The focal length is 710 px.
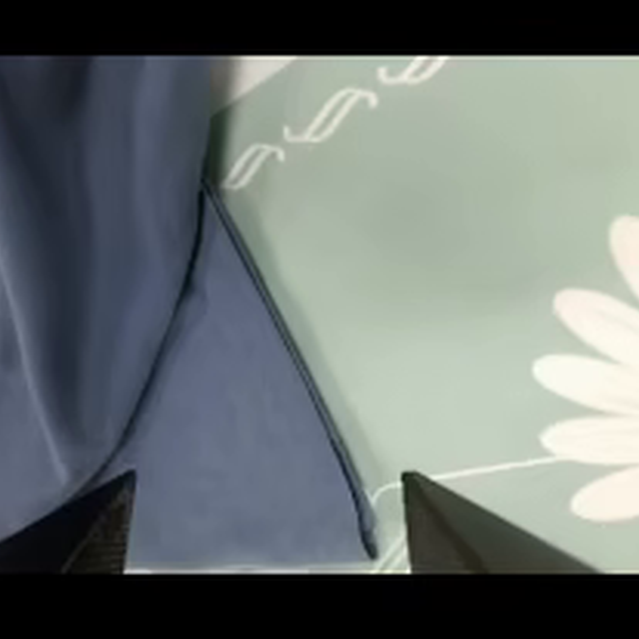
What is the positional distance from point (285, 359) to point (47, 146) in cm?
12.8

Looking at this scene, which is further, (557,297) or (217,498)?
(217,498)

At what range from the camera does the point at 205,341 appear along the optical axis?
10.94 inches

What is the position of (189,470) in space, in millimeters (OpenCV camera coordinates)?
(-58, 67, 309)

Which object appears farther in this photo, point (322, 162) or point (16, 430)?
point (16, 430)

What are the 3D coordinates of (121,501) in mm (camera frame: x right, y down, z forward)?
(-49, 46, 172)

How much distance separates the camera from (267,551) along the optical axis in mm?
301

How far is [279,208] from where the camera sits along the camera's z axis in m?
0.241

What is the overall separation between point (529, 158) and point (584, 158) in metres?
0.014

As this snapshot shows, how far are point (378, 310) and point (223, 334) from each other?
0.222ft

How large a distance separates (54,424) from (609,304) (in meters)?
0.237

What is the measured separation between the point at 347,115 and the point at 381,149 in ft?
0.049

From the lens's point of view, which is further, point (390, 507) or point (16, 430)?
point (16, 430)

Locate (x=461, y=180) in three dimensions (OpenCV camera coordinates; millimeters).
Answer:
(40, -39, 207)

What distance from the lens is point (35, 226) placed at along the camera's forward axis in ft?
0.933

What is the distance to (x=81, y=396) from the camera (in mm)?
312

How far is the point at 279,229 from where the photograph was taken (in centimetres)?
24.4

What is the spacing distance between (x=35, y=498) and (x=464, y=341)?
0.256m

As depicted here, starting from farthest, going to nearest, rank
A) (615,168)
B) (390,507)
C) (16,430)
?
(16,430), (390,507), (615,168)

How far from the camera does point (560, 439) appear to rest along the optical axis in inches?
8.56

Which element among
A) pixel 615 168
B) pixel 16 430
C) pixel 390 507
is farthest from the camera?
pixel 16 430

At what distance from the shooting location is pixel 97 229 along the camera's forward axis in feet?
0.935

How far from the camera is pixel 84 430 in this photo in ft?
1.044
